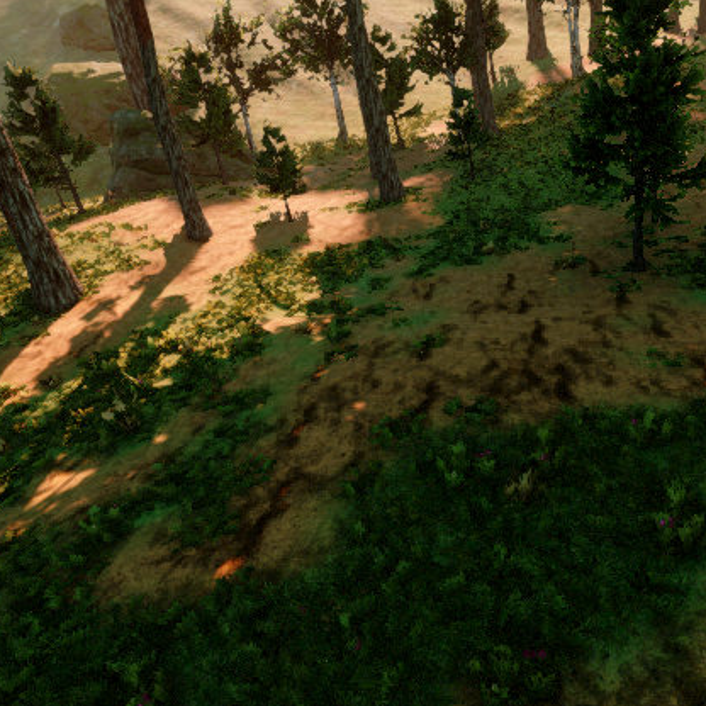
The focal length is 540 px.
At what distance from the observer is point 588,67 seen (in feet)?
109

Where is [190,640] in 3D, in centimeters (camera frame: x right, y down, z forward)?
(-164, 295, 569)

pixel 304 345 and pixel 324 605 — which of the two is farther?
pixel 304 345

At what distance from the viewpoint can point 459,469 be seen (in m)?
6.60

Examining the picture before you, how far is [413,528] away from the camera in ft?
20.2

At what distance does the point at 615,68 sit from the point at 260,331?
32.3 feet

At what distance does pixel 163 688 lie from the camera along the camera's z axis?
5162mm

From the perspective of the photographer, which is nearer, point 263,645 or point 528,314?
point 263,645

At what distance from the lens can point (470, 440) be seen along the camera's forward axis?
7347 millimetres

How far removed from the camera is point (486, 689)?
4174 millimetres

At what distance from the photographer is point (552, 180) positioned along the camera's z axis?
850 inches

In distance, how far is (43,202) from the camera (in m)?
35.9

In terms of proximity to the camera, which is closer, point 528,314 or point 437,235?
point 528,314

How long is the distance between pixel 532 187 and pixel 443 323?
1275cm

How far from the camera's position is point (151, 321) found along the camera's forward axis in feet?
48.5

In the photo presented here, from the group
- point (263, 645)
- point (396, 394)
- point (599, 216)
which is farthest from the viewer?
point (599, 216)

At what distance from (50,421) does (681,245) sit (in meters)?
15.4

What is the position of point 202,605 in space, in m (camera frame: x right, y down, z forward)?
(-1.64, 2.79, 6.13)

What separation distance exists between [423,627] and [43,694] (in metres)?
3.79

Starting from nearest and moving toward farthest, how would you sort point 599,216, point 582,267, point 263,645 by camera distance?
point 263,645
point 582,267
point 599,216

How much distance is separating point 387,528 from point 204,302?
35.6ft

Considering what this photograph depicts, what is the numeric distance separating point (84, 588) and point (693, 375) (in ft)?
28.8

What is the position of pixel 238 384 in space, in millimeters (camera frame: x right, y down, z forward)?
(-2295, 638, 11188)
